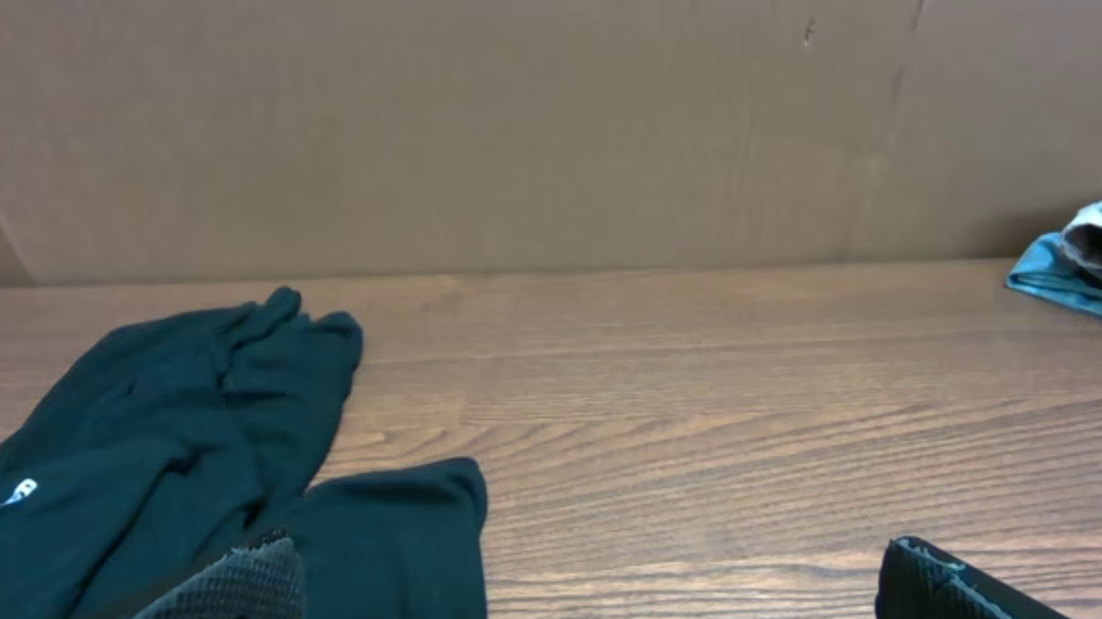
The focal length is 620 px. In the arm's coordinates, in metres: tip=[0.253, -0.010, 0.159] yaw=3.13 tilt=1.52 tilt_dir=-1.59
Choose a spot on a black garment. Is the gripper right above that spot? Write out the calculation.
Black garment: pixel (169, 443)
Where the gripper would land: below the image
Offset right in the image ~ -0.230 m
Offset up in the image ~ 0.202 m
Image right, in the arm's axes = (cos(yaw), sin(yaw)) = (cos(3.13), sin(3.13)) = (-1.000, 0.012)
Image up, in the arm's axes = (-sin(yaw), cos(yaw)) = (-0.012, -1.000)
Move = offset right * image right + offset up * image up = -0.230 * (-1.000, 0.012) + 0.202 * (-0.012, -1.000) = (0.228, -0.205) m
Target = tip + move = (0.253, -0.010) + (0.228, -0.205) = (0.481, -0.215) m
Length of the move = sqrt(0.228**2 + (-0.205)**2) = 0.307 m
Lined up (within 0.02 m)? 0.307 >= 0.02, so no
